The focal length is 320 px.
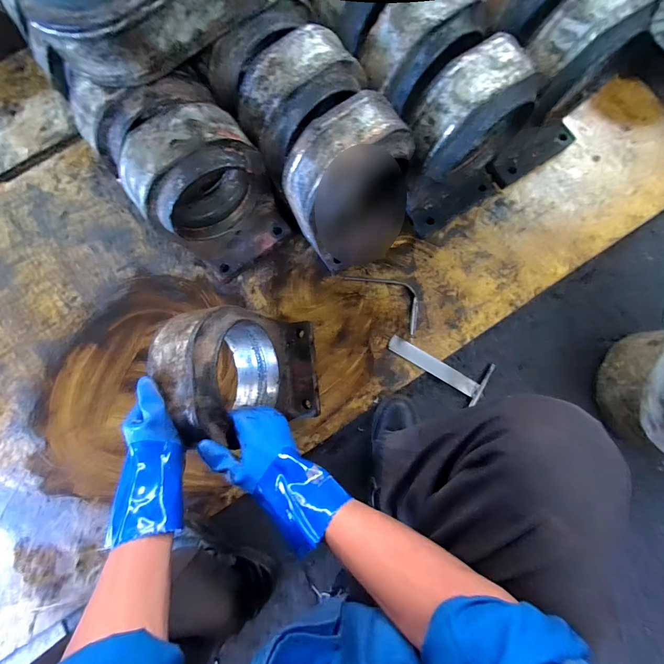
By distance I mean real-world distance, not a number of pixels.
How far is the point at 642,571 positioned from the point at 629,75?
47.07 inches

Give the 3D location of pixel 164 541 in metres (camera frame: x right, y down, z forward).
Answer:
(-0.198, 0.247, 0.373)

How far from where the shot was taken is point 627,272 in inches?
31.31

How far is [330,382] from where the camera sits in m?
0.739

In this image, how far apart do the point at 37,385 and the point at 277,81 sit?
0.860 m

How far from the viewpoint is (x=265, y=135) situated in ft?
1.718

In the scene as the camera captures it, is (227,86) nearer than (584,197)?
Yes

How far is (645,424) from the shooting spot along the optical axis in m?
0.631

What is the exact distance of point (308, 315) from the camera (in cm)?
75.1

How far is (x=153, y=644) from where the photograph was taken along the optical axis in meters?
0.298

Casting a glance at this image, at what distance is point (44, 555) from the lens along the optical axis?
727mm

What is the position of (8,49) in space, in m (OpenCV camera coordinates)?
(-0.887, -0.774, 0.867)

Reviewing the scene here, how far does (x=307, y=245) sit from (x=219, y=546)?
71.3 centimetres

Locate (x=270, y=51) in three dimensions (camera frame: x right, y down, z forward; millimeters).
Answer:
(-94, -431, 485)

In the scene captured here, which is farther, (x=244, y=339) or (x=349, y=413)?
(x=349, y=413)

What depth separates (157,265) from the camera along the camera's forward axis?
2.573 ft

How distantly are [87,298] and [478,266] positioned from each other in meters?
0.967

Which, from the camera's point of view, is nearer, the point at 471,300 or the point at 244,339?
the point at 244,339

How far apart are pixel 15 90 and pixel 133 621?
125.9 cm

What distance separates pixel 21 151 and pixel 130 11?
0.703m

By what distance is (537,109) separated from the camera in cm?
59.4
